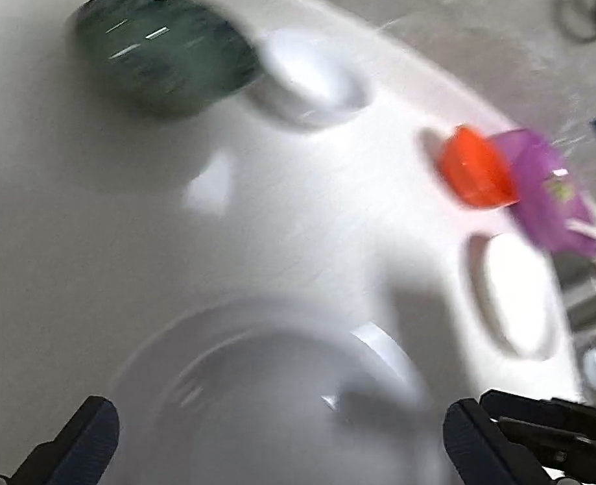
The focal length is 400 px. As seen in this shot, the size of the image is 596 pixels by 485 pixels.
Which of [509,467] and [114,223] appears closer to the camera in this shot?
[509,467]

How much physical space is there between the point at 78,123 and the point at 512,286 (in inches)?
17.51

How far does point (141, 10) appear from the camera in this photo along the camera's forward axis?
0.887ft

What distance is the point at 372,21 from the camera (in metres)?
0.391

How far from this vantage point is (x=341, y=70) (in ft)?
1.314

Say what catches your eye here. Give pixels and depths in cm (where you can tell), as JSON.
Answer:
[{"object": "purple bowl", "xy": [548, 190], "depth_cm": 46.0}, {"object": "dark green bowl", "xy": [163, 54], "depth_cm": 27.1}, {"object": "orange bowl", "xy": [477, 168]}, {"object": "white bowl", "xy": [311, 74], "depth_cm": 39.3}]

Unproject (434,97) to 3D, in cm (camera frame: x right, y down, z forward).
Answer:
(17.1, -18.8, 46.8)

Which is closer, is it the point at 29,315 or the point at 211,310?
the point at 29,315

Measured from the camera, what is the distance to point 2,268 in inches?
6.60

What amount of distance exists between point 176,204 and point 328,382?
0.143m

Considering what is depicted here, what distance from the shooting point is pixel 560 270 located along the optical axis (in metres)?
0.870

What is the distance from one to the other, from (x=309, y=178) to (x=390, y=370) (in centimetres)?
15.6

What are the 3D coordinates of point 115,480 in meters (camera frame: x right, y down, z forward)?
(-0.085, 0.108, 0.148)

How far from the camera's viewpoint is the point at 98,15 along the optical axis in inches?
9.59

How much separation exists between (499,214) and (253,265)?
1.252ft

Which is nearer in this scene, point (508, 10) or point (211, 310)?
point (211, 310)

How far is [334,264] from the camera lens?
282 millimetres

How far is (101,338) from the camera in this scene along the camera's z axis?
180 millimetres
